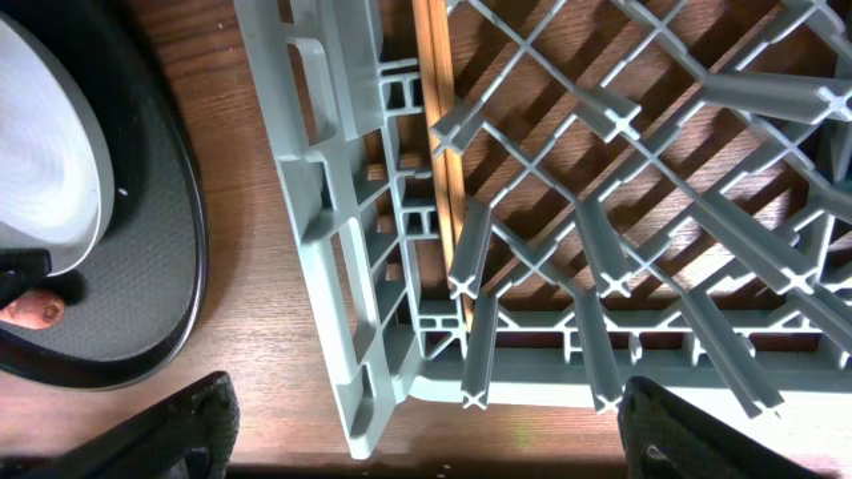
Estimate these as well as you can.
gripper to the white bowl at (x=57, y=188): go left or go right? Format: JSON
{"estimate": "left"}

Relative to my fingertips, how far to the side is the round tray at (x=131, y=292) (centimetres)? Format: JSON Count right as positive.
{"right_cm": -22}

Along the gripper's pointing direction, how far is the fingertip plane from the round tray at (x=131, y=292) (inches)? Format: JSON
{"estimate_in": 8}

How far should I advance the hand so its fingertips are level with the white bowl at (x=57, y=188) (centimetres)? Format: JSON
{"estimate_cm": 21}

